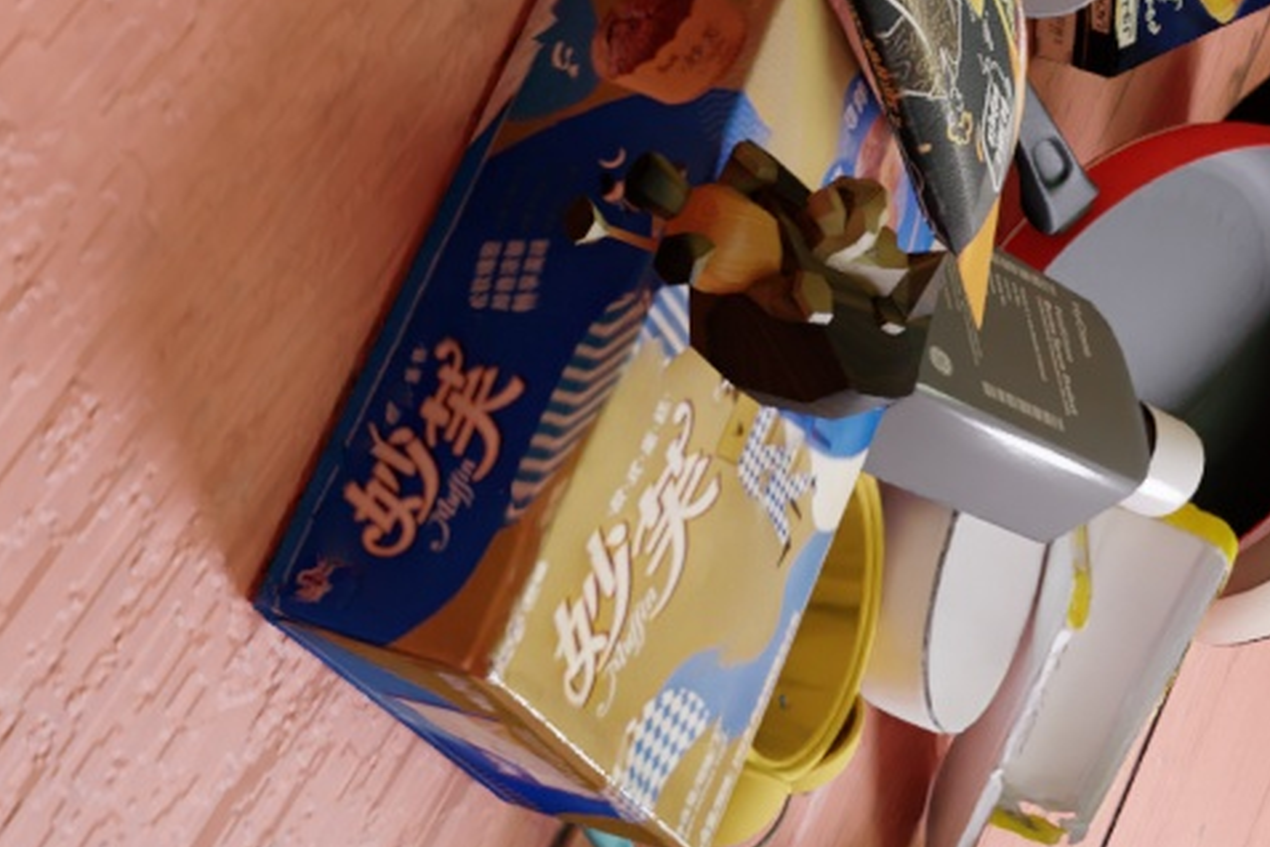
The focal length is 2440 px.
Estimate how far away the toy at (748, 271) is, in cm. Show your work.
Edges: (648, 152), (908, 395)
Actual span ≈ 8.1 cm
Span in pixels = sqrt((908 - 648)^2 + (395 - 152)^2) = 356 px
Depth = focal length * actual span / span in pixels = 2440 * 8.1 / 356 = 55.5 cm
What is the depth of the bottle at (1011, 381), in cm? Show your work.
Edges: (921, 361), (1202, 469)
Actual span ≈ 10.0 cm
Span in pixels = sqrt((1202 - 921)^2 + (469 - 361)^2) = 301 px
Depth = focal length * actual span / span in pixels = 2440 * 10.0 / 301 = 81.1 cm
